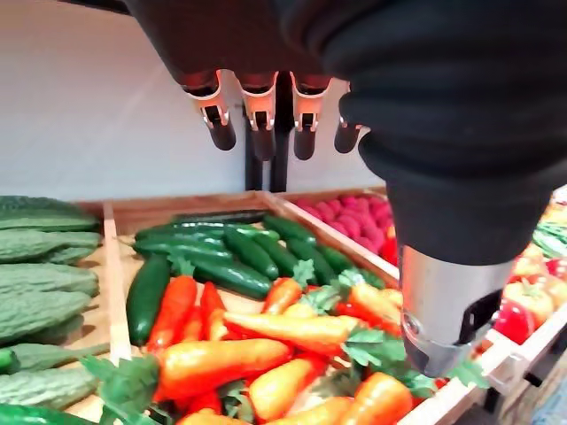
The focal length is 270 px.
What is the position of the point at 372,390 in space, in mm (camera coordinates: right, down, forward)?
(71, 149, 237)

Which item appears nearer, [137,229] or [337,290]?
[337,290]

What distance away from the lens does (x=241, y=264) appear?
1.555ft

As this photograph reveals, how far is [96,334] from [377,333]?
35.7 cm

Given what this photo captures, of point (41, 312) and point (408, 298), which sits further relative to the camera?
point (41, 312)

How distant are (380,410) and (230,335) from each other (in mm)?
177

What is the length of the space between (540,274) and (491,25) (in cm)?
66.2

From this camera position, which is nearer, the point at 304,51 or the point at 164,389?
the point at 304,51

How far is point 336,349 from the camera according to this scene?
0.298 metres

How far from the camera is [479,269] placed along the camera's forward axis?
72 millimetres

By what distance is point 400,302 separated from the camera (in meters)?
0.363

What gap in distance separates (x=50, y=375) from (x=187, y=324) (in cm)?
13.4

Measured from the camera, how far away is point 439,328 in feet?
0.287

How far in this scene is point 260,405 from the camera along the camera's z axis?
248 mm

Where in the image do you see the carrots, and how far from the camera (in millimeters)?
(266, 333), 308 millimeters

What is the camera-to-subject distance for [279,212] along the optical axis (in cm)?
66.5

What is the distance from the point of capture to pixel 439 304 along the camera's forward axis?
8.3 centimetres

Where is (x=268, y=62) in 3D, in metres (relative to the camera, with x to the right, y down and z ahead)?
(-0.007, -0.047, 0.081)
